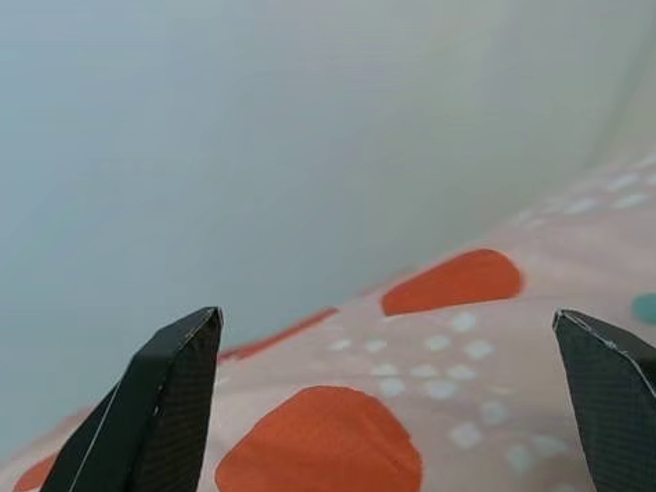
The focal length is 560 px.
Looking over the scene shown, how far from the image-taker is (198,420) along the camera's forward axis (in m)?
0.094

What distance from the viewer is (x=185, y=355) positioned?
0.089m

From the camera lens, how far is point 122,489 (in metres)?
0.067

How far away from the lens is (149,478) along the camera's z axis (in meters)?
0.073

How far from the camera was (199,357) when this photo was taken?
9.7 centimetres

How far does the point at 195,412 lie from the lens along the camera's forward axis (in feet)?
0.303

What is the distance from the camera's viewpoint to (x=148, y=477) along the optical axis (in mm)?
73

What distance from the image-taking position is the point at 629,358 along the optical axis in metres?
0.084
